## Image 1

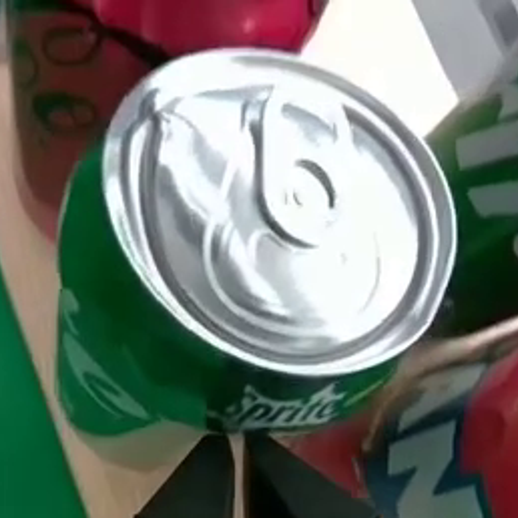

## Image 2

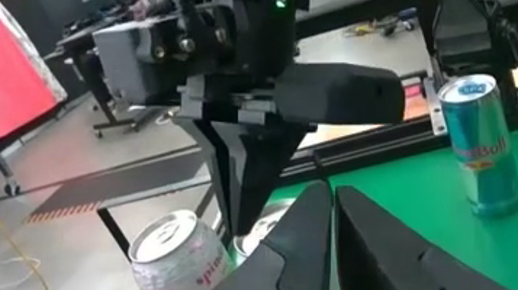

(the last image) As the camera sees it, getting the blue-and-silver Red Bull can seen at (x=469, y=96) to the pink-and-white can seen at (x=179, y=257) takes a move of 23.5cm left, 11.4cm down and 10.0cm back.
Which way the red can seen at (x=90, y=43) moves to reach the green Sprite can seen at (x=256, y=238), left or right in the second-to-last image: right.
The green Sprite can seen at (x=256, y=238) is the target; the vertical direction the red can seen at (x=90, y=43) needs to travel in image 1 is down.
